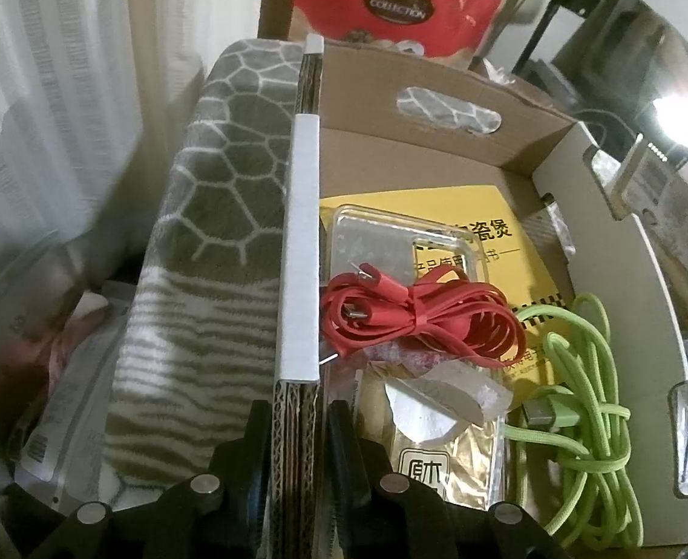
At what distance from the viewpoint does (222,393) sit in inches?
5.37

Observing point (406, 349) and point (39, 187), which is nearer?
point (406, 349)

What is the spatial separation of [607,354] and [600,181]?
0.11m

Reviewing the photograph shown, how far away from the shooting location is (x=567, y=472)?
0.13m

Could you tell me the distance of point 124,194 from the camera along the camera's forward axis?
377 millimetres

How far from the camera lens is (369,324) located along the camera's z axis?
0.12 m

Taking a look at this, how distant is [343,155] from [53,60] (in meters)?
0.25

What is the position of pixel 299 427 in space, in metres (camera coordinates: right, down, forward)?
(-0.010, 0.034, 0.083)

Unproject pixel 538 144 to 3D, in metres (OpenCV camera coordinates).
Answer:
(0.134, -0.095, 0.221)

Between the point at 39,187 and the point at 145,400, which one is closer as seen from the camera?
the point at 145,400

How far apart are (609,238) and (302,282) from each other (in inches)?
7.43

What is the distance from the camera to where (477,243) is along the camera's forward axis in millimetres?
192

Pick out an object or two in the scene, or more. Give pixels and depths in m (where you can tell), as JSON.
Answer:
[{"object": "golden packet", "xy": [447, 461], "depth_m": 0.106}, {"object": "yellow leaflet", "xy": [477, 219], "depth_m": 0.205}, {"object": "red cable", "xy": [423, 322]}, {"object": "clear phone case", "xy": [380, 244]}, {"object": "cardboard box", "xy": [435, 129], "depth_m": 0.218}, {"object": "green braided cable", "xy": [586, 431]}]

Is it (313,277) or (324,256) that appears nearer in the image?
(313,277)

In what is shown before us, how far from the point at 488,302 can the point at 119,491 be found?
16.0 cm

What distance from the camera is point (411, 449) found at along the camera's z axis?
105mm

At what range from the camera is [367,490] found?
0.07 meters

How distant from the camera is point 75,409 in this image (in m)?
0.29
